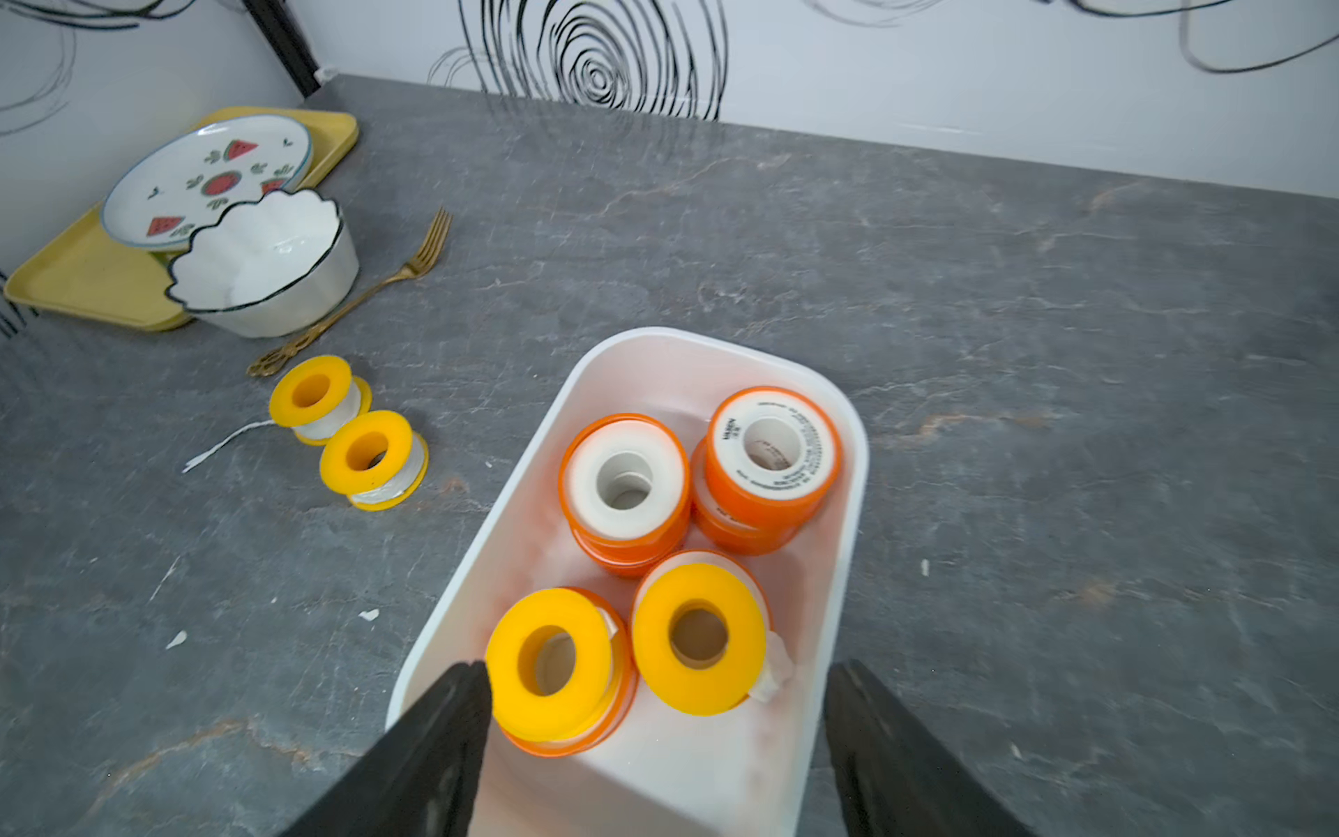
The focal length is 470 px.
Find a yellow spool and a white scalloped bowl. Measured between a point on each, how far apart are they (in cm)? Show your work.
Yellow spool: at (704, 678), depth ≈ 19.8 cm
White scalloped bowl: at (267, 268), depth ≈ 42.8 cm
Offset across the image ≈ 44.0 cm
Depth offset = 42.8 - 19.8 = 23.0 cm
Distance = √(offset across the image² + depth offset²) = √(44.0² + 23.0²) = 49.6 cm
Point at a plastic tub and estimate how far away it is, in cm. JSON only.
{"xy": [681, 774], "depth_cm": 22.3}
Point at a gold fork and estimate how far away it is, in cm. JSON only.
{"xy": [272, 361], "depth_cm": 37.9}
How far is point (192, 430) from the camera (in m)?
0.355
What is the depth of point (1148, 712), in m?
0.223
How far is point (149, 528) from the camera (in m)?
0.317
